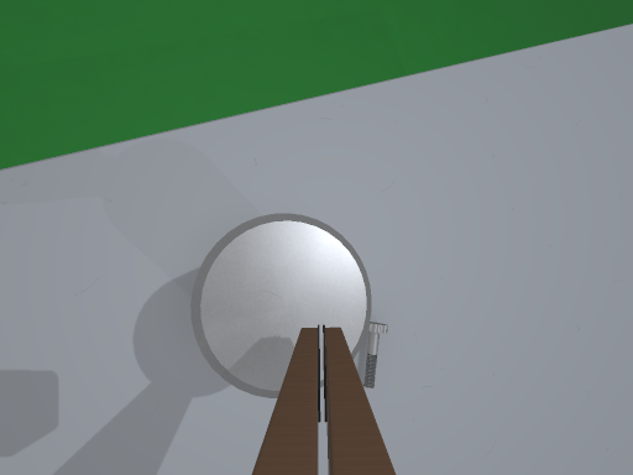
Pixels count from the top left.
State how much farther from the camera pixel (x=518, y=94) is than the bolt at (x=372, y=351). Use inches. About 3 inches.
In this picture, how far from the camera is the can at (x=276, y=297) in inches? About 5 inches.
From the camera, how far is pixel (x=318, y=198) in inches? About 10 inches.
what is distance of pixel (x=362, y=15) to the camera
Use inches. About 40 inches.
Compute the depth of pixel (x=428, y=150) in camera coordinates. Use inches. About 11 inches.
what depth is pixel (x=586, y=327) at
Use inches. About 12 inches.
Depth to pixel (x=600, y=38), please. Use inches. About 14 inches.
